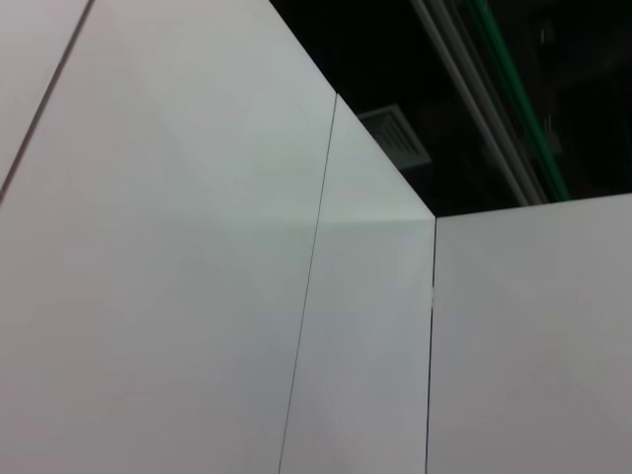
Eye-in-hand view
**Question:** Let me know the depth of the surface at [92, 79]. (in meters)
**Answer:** 0.481 m

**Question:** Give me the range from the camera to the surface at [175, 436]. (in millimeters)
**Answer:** 513 mm

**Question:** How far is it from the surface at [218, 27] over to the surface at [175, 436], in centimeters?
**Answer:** 40.8 cm

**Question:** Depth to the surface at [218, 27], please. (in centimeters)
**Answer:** 63.3 cm

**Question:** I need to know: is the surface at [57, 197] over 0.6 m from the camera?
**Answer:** no

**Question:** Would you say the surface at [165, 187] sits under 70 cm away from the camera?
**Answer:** yes

